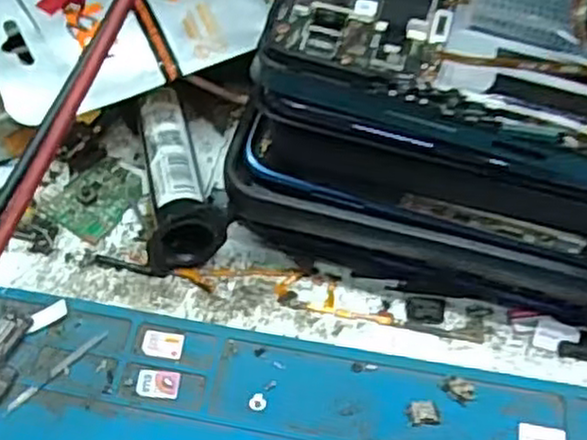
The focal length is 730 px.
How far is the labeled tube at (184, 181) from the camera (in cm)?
25.5
